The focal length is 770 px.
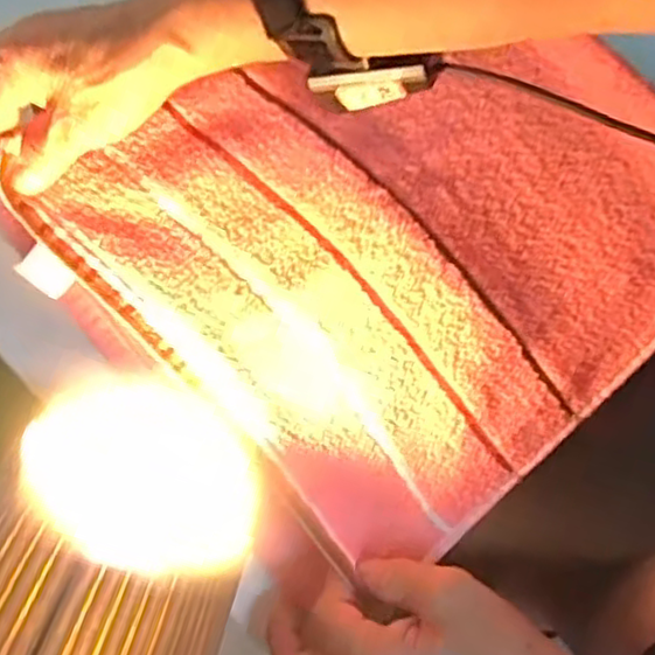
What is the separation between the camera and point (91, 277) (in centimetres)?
43.9

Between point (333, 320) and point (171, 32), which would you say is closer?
point (171, 32)

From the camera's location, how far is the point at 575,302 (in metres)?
0.43

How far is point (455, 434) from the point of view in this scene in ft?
1.35

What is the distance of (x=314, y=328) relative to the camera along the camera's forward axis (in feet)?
1.46

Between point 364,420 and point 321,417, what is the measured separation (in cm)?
2.4

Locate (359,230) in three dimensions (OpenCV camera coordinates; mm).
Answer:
(19, -56, 453)

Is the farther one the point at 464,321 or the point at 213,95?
the point at 213,95

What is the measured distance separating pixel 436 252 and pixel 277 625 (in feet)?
0.72

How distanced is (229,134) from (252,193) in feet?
0.13

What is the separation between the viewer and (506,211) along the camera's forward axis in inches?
18.01

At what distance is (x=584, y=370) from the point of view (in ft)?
1.38

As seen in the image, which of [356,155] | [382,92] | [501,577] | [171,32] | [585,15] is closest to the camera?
[585,15]

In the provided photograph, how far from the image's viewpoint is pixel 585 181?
0.46m

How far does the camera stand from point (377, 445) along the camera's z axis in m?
0.42

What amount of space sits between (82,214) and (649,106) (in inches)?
13.27

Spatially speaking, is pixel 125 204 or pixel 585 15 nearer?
pixel 585 15

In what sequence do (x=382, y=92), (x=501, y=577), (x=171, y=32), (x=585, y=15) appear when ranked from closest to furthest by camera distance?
(x=585, y=15)
(x=171, y=32)
(x=382, y=92)
(x=501, y=577)

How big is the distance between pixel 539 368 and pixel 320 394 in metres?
0.12

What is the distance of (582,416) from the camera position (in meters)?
0.41

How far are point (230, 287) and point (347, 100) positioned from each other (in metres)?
0.12

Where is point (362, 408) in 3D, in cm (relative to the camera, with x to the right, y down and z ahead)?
(2.0, 4.5, 42.7)

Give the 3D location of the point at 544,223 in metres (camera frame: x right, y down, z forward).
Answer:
(0.128, -0.061, 0.454)
